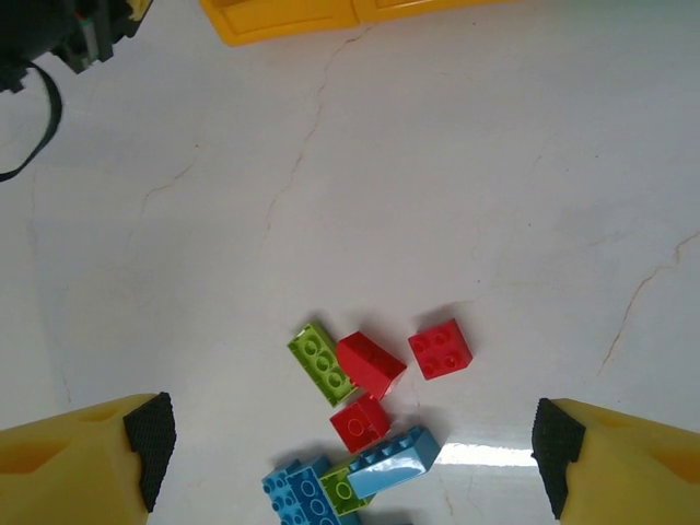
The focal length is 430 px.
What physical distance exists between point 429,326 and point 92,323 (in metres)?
0.40

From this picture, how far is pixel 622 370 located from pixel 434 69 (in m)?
0.23

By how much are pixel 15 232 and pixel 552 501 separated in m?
0.68

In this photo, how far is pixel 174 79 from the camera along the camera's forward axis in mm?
409

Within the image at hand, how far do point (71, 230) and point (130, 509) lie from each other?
520 mm

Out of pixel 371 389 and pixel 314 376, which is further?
pixel 314 376

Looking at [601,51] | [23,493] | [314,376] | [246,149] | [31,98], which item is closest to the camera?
[23,493]

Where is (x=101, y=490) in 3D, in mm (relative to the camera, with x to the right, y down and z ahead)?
(-40, 37, 70)

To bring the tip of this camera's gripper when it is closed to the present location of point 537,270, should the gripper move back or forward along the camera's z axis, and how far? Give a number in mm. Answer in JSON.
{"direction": "forward", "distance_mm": 180}

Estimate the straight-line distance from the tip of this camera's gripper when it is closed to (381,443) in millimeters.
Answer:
254

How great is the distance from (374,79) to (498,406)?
9.78 inches

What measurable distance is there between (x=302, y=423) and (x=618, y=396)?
0.783ft

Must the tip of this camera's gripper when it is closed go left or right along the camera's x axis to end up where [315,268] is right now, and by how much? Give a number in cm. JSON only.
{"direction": "left", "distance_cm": 2.8}

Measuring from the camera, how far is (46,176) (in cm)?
52.1

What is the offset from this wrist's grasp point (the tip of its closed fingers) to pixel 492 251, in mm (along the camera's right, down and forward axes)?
(95, -41, 192)

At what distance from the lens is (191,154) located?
1.330 feet

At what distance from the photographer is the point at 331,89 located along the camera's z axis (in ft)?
1.09

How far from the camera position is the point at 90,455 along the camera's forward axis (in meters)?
0.07

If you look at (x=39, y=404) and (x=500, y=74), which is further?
(x=39, y=404)

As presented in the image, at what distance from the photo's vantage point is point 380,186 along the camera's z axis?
1.049 feet

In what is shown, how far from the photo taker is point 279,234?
36.5 centimetres

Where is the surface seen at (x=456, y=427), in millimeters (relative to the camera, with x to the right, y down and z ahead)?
(78, 118, 307)

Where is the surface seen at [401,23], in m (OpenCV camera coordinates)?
(0.038, -0.170, 0.303)

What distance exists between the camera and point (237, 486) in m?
0.41

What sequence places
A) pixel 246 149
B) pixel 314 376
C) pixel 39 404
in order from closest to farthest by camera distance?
pixel 314 376 < pixel 246 149 < pixel 39 404

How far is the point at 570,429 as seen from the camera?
7.9cm
